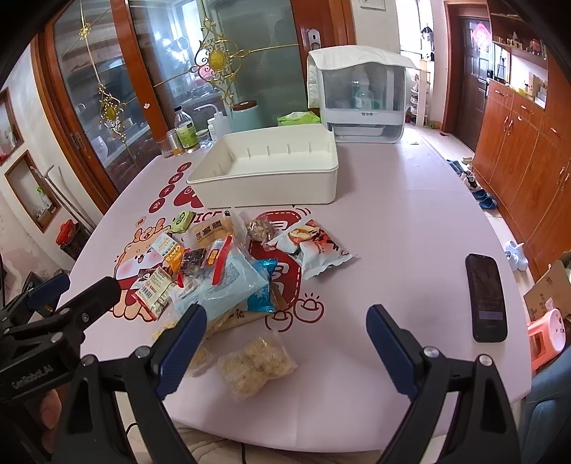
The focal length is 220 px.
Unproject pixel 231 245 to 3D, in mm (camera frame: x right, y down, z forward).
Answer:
(-79, 0, 307)

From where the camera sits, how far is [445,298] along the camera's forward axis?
10.24 inches

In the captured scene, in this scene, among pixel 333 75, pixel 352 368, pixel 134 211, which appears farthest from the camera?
pixel 134 211

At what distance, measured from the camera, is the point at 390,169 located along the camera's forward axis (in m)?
0.476

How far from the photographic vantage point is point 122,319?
0.316 m

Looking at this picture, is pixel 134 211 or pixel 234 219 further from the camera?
pixel 134 211

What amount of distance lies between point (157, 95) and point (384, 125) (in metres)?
0.863

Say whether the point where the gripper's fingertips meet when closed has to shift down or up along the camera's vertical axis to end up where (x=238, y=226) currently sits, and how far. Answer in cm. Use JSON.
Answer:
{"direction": "up", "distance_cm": 7.0}

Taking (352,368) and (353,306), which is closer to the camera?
(352,368)

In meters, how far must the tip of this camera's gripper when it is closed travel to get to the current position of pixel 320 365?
0.165

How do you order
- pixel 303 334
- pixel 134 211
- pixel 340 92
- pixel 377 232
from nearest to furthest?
1. pixel 303 334
2. pixel 377 232
3. pixel 340 92
4. pixel 134 211

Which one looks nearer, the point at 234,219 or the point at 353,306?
the point at 353,306

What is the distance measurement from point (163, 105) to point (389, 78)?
0.838m

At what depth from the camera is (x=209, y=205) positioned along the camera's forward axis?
458 millimetres

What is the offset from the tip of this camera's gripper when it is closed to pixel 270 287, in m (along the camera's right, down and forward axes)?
(-0.023, 0.023, 0.173)

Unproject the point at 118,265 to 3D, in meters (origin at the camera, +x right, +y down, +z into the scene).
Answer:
(-0.404, 0.047, 0.409)

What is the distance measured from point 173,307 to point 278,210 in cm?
27.1

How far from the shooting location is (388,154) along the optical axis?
1.718 feet

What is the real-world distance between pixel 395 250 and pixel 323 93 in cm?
44.6

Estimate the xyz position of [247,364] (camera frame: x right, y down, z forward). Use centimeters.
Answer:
(-4.6, 14.1, 23.0)

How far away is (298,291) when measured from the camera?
313mm

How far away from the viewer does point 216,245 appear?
30.9cm

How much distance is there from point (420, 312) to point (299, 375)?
0.619ft

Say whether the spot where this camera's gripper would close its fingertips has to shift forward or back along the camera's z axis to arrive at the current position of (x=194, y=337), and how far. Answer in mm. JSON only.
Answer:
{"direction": "back", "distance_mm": 36}

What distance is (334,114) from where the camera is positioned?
1.654 feet

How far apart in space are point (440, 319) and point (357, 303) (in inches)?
5.23

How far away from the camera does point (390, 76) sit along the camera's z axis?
1.314 feet
